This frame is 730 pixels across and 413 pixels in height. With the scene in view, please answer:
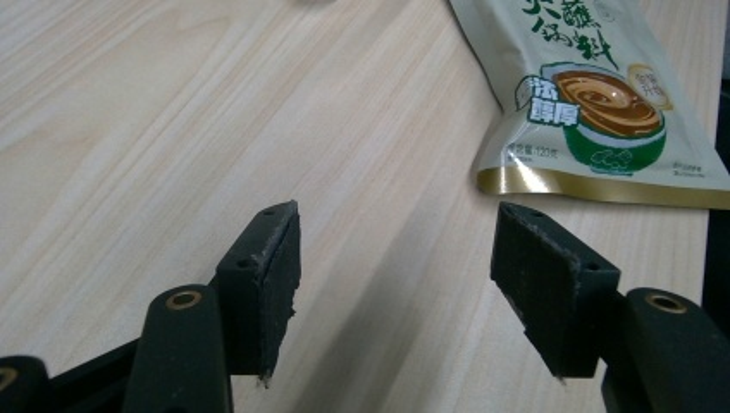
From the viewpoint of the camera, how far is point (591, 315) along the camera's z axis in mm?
69

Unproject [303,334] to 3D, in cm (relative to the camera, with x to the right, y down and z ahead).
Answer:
(-2.0, 4.2, 12.4)

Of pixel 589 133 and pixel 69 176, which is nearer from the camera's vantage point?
pixel 69 176

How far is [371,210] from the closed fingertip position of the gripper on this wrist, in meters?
0.033

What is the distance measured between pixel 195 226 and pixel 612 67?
20.2 cm

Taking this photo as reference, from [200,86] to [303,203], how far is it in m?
0.069

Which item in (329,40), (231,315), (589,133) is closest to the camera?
(231,315)

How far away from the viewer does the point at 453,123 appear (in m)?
0.167

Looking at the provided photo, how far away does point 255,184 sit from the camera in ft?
0.467

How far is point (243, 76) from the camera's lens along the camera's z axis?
0.529 feet

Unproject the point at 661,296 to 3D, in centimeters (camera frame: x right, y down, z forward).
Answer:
(5.3, 1.6, 6.6)

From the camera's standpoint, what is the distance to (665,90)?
0.614ft

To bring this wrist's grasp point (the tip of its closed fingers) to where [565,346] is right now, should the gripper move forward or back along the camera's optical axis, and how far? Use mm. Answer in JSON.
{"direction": "back", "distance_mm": 43}

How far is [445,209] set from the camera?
0.149 m

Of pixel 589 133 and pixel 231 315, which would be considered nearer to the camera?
pixel 231 315

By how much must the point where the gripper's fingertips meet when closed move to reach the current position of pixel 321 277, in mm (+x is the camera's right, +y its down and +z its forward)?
(-25, 18, 18)

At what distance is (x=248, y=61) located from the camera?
0.542 feet

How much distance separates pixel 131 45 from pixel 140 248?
9.3 cm

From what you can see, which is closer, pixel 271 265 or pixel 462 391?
pixel 271 265

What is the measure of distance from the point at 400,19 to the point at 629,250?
149 mm

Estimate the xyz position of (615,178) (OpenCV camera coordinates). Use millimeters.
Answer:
(106, -12, 157)

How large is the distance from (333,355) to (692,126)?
20.4cm

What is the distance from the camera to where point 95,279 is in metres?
0.121

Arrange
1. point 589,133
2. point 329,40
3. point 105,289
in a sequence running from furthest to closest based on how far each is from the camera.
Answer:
point 329,40 > point 589,133 > point 105,289

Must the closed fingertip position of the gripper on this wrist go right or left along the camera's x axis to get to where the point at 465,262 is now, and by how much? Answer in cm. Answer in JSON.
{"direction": "right", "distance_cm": 2.8}

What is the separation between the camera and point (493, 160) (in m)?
0.148

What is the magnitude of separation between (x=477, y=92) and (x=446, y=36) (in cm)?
3.6
